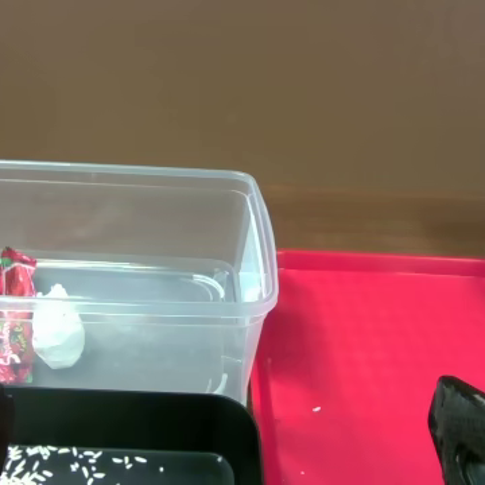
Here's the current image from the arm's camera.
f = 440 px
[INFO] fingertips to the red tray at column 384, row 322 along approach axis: 23.8 centimeters
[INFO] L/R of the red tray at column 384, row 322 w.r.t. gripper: Right
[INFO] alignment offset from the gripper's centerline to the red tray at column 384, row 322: 14.0 centimeters to the right, then 15.5 centimeters down
